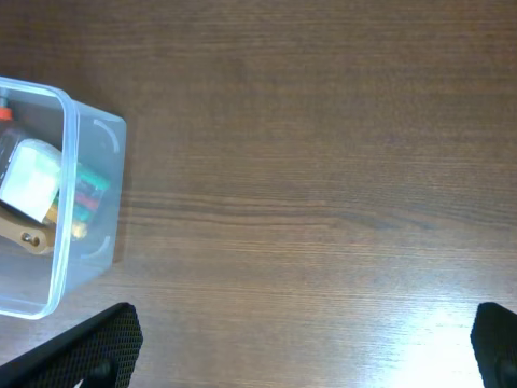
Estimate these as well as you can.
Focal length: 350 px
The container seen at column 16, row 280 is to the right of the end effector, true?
no
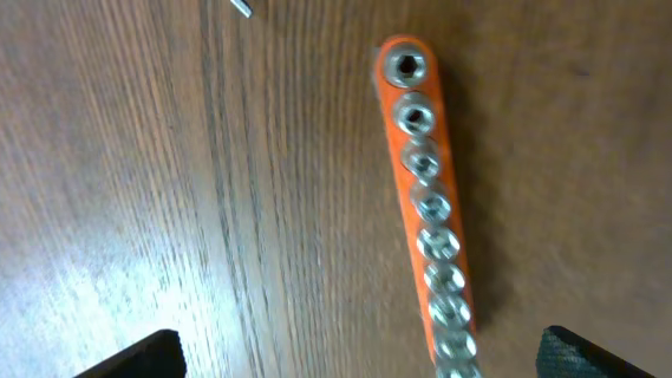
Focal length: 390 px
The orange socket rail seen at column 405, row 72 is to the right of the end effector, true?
yes
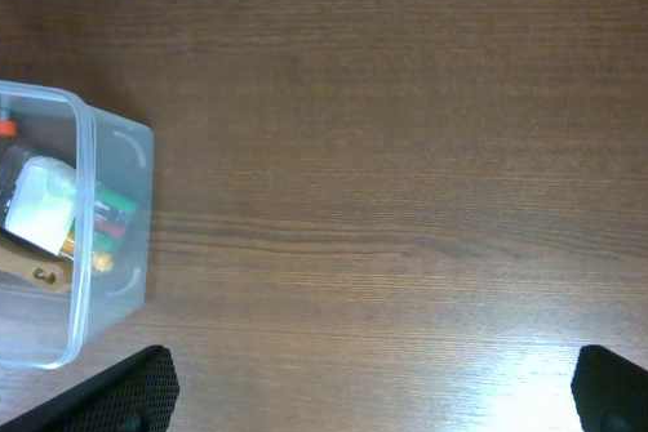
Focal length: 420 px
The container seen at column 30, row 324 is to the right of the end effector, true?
no
